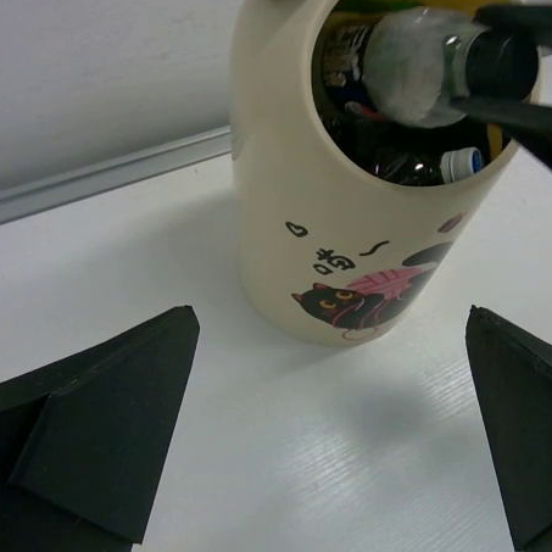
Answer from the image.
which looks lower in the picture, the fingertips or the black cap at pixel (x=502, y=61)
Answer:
the fingertips
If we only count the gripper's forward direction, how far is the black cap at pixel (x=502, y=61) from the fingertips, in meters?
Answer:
0.111 meters
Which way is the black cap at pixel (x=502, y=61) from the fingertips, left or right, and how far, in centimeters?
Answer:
right by 7.3 centimeters
